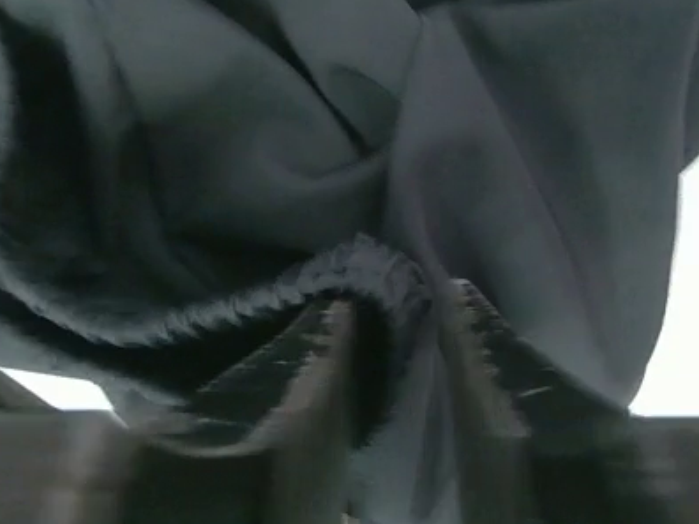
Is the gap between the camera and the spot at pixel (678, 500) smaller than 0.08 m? yes
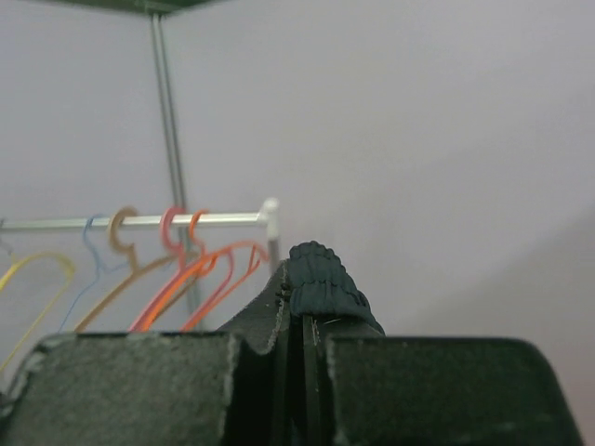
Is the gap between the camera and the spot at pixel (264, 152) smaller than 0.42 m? no
